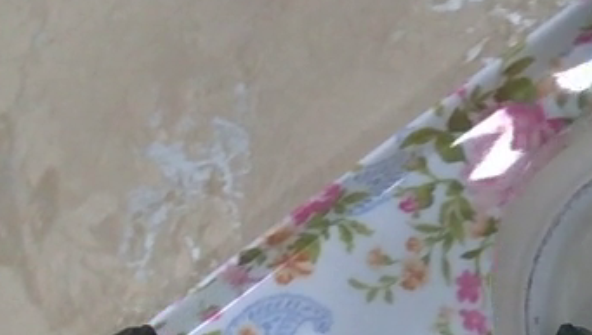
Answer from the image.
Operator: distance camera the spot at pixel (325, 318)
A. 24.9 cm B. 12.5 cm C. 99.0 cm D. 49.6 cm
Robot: A
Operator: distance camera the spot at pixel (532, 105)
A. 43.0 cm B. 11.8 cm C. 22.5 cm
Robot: C
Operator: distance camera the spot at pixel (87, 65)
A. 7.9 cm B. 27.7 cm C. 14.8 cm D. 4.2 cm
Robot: B
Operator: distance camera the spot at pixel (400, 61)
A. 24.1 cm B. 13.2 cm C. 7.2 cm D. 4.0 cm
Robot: A
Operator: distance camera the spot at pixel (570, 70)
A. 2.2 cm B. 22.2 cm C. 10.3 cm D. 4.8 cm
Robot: B
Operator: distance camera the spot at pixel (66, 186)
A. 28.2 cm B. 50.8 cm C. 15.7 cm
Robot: A
